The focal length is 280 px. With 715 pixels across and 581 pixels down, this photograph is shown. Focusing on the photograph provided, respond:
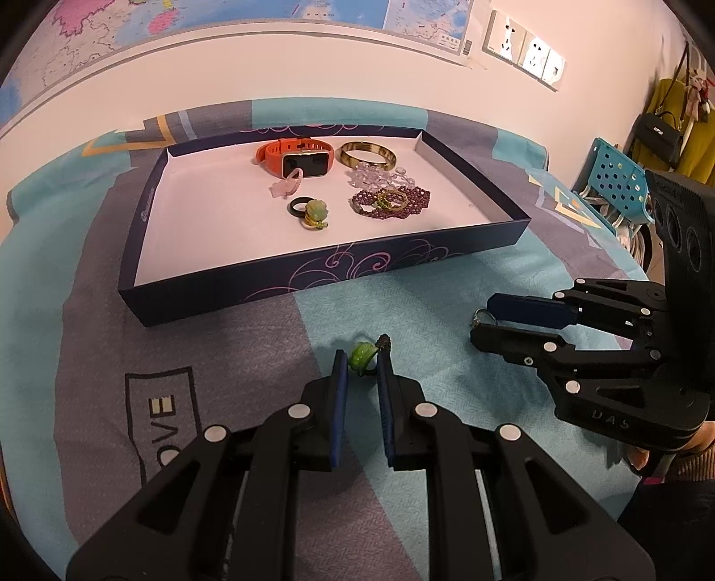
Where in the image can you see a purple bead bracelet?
(393,201)

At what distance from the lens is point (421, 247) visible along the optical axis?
0.167 meters

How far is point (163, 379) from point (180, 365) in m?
0.012

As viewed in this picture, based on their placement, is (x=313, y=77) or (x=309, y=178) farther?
(x=313, y=77)

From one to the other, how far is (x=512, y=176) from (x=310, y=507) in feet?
1.484

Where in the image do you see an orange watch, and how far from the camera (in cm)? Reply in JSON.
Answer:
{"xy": [294, 156], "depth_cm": 20.8}

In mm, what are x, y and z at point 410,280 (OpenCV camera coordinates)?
(32, -5, 173)

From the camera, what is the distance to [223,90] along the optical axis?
0.790 ft

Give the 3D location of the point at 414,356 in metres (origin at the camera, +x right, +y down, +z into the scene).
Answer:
(0.029, 0.036, 0.140)

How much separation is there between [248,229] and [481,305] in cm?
16.7

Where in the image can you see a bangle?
(367, 154)

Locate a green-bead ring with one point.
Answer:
[363, 352]

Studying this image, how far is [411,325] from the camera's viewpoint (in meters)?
0.153

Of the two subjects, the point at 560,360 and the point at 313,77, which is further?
the point at 313,77

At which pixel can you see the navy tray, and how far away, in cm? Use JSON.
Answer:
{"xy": [312, 281], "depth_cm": 15.0}

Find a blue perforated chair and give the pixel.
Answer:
[618,188]

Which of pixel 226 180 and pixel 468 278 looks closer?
pixel 468 278

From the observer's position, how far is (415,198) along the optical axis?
22.5 centimetres

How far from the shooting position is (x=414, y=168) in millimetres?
282

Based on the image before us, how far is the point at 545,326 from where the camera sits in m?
0.141

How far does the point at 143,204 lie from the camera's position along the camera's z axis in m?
0.140

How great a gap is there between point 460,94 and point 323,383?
0.471 m

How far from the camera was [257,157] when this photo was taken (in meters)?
0.226
